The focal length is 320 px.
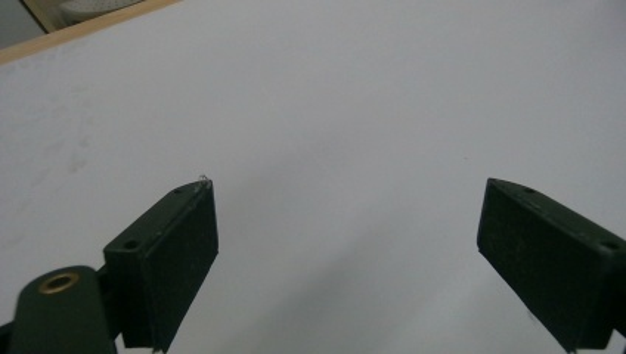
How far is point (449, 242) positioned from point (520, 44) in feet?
0.640

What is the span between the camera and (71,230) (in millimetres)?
184

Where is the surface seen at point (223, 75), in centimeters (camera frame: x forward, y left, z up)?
(26.2, 7.4, 8.3)

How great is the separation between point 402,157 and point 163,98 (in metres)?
0.187

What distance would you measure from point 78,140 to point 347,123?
0.631ft

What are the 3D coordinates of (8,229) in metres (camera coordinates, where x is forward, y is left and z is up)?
(0.187, 0.180, -0.031)

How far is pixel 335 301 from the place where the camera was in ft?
0.489

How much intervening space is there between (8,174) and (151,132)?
0.312ft

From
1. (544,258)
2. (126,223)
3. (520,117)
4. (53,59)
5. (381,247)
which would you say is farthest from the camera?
(53,59)

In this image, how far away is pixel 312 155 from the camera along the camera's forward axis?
204mm

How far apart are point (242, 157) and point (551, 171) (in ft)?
0.603

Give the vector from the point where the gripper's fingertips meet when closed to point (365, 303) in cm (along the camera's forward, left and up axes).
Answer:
(3.4, -1.4, -5.1)

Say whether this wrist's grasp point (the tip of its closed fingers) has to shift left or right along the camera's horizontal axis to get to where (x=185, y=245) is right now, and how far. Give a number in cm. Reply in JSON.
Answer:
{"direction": "left", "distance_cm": 4.1}

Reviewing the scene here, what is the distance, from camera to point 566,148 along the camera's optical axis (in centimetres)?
19.1

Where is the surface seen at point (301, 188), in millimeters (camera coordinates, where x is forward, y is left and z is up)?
(189, 7, -7)

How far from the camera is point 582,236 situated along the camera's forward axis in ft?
0.211

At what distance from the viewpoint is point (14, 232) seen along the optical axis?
18.6 cm

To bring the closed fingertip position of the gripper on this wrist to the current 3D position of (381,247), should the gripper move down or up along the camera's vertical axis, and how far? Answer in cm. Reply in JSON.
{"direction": "down", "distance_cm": 2.8}

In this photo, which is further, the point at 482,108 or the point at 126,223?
the point at 482,108

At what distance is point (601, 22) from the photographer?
26.5 cm

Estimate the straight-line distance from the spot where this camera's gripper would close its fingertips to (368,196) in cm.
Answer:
7.2

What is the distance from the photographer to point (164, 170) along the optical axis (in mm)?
205

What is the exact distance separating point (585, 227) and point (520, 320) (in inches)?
3.65

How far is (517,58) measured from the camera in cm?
24.6

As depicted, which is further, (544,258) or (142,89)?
(142,89)

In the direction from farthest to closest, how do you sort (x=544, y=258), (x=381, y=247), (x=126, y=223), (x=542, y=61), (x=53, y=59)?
(x=53, y=59) → (x=542, y=61) → (x=126, y=223) → (x=381, y=247) → (x=544, y=258)

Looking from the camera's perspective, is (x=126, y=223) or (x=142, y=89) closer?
(x=126, y=223)
